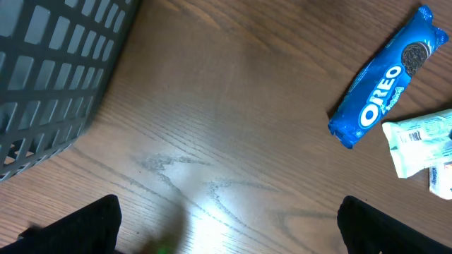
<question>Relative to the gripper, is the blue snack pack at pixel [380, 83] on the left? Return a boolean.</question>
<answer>False</answer>
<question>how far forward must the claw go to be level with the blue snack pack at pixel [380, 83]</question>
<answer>21.6 centimeters ahead.</answer>
